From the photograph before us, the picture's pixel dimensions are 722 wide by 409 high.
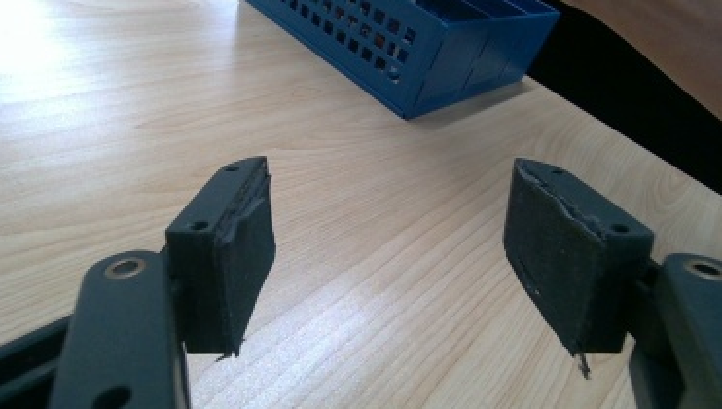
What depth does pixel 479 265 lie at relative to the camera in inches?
10.59

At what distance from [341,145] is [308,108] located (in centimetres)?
5.0

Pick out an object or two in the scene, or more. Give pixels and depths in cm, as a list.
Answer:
- rack (390, 28): 35.4 cm

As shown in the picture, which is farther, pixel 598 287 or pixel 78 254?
pixel 78 254

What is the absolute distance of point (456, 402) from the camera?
198 mm

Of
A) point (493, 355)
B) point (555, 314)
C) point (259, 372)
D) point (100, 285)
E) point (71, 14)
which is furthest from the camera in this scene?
point (71, 14)

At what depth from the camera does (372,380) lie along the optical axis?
19.4 centimetres

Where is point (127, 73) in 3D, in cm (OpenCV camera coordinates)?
(-17.0, -9.6, 30.5)

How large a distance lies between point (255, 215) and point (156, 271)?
0.026 m

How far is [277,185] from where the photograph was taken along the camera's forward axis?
268 mm

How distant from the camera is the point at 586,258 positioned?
3.00 inches

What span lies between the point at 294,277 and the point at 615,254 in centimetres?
17.2

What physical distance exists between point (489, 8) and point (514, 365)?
41.8 cm

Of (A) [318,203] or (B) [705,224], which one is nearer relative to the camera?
(A) [318,203]

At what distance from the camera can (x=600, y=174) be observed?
41.2 centimetres

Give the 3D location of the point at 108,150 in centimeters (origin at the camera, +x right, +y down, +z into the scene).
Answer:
(-14.8, -3.1, 24.7)

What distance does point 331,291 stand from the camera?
223 millimetres

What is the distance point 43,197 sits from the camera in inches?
8.38
